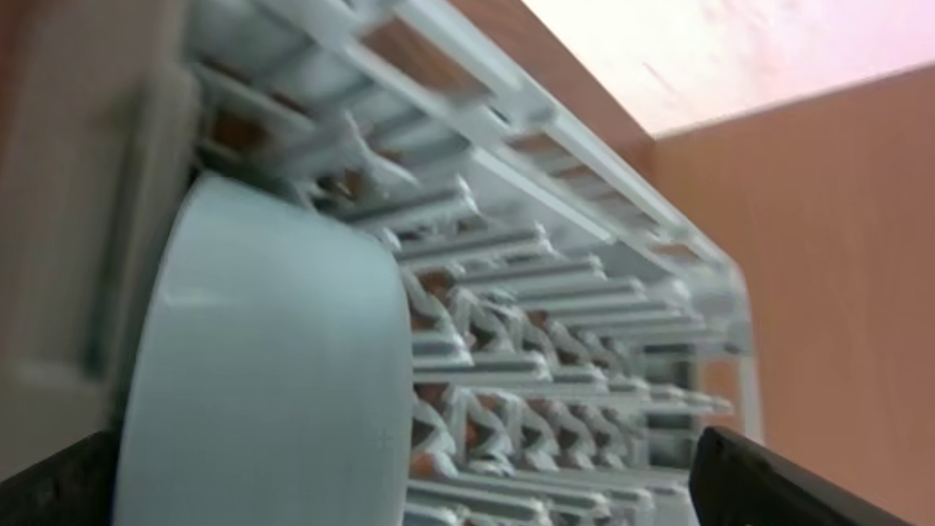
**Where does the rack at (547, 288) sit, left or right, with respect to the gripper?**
right

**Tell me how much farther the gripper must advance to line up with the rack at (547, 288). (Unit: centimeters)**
24.5

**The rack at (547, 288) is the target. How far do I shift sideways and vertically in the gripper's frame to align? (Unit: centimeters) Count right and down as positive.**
[9.0, 8.7]

